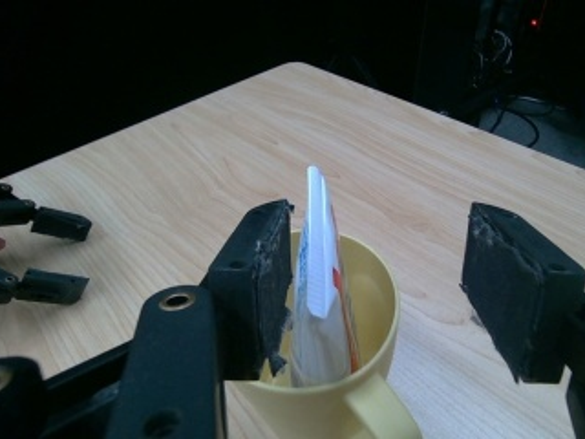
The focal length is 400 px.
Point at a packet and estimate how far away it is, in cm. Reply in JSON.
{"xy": [324, 266], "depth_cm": 10.9}
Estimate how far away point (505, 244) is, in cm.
8.4
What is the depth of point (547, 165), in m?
0.41
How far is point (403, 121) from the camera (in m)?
0.48
